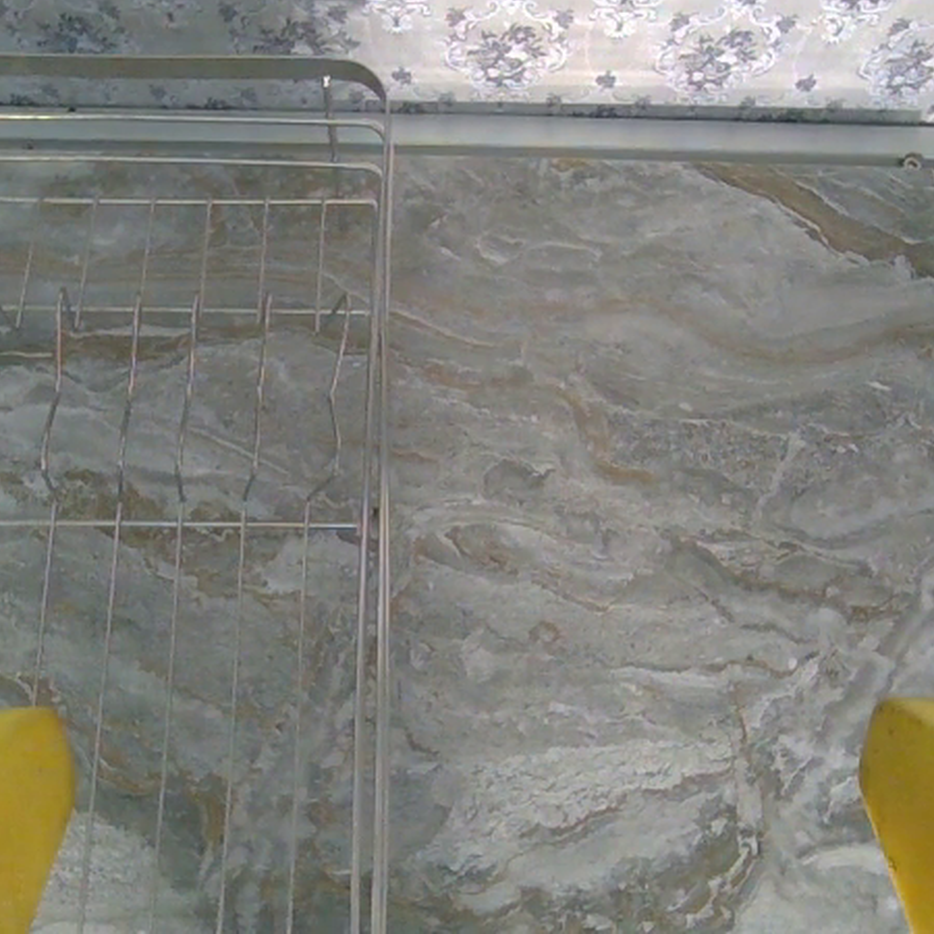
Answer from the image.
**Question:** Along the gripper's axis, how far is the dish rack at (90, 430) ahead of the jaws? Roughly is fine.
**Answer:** 31 cm from the fingertips.

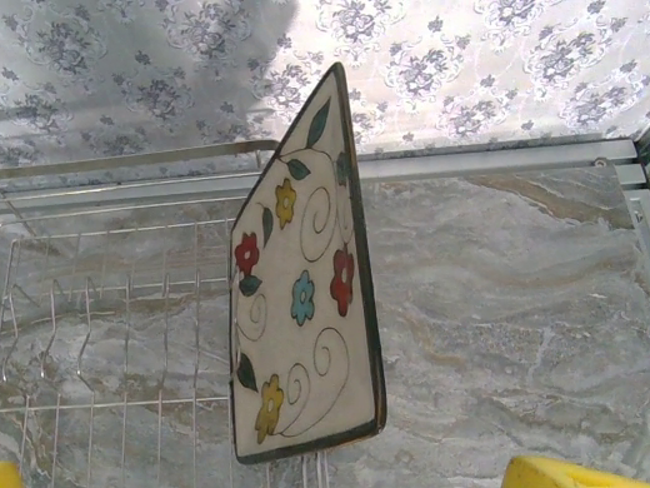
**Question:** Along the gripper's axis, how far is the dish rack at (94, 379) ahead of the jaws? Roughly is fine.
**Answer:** 31 cm from the fingertips.

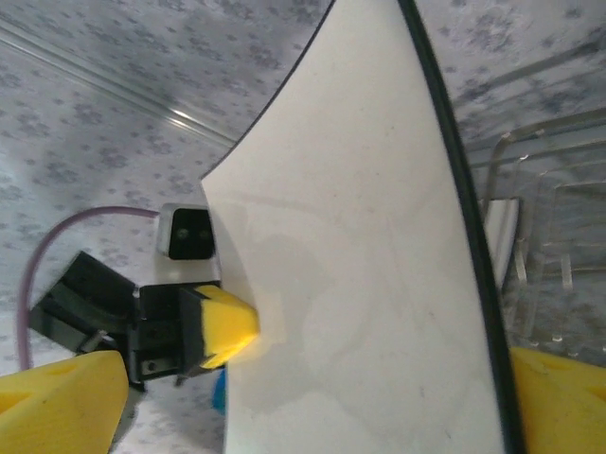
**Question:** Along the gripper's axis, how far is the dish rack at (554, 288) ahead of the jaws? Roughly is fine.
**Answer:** 23 cm from the fingertips.

